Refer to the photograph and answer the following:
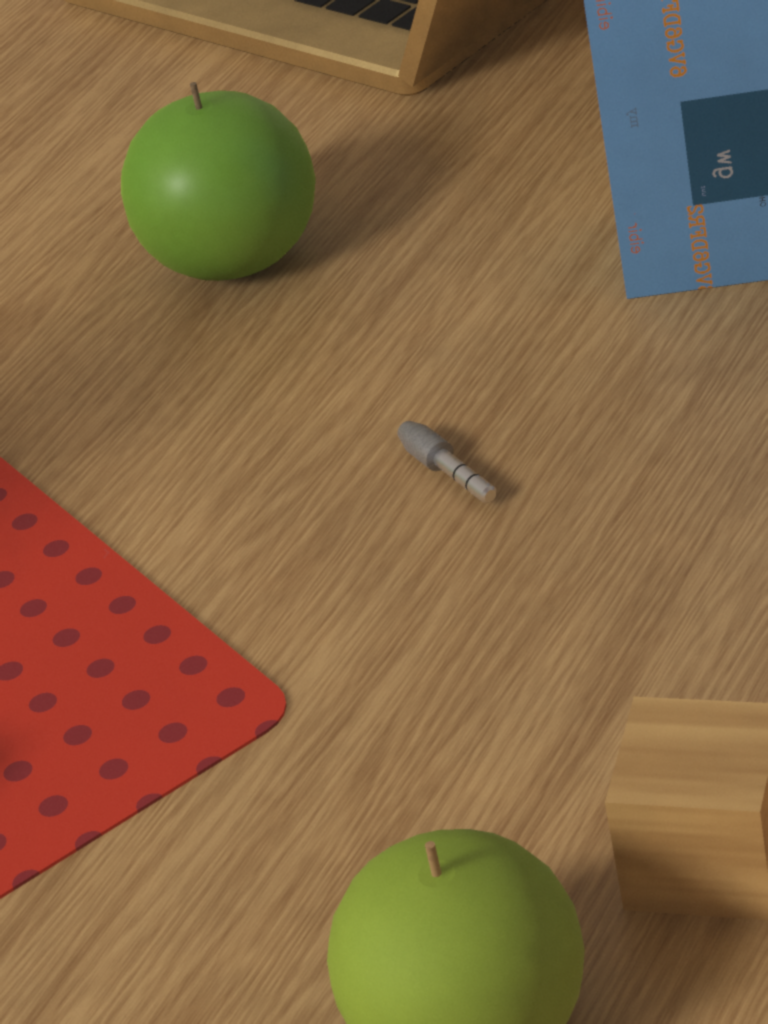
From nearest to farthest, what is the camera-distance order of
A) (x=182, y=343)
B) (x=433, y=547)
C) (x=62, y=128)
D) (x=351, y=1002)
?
(x=351, y=1002) < (x=433, y=547) < (x=182, y=343) < (x=62, y=128)

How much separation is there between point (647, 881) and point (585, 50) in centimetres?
48.4

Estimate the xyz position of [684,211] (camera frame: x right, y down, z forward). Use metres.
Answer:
(0.105, -0.105, 0.931)

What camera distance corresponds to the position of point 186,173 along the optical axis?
3.173 feet

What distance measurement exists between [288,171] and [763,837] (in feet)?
1.24

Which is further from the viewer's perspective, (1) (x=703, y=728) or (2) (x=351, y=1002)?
(1) (x=703, y=728)

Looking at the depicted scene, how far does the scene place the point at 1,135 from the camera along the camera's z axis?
1.13 m

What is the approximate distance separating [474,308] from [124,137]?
219mm

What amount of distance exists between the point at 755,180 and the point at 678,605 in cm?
18.0

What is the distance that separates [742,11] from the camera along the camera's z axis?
2.896 feet

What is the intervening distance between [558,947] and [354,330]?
358 millimetres

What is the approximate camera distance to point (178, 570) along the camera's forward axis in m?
0.88

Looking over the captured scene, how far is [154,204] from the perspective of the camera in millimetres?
975

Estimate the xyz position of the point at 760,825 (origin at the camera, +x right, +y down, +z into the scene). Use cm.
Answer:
(9.7, 8.1, 69.0)

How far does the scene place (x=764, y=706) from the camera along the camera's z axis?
717 millimetres

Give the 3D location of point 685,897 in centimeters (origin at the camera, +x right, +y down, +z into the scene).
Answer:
(8.1, 10.3, 71.5)

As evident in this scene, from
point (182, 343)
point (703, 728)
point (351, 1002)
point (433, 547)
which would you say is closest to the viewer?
point (351, 1002)

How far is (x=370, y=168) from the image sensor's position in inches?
41.67

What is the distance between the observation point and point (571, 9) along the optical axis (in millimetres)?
1133

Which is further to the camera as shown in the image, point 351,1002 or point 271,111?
point 271,111

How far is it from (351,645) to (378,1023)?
19.2 centimetres

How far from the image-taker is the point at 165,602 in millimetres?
862
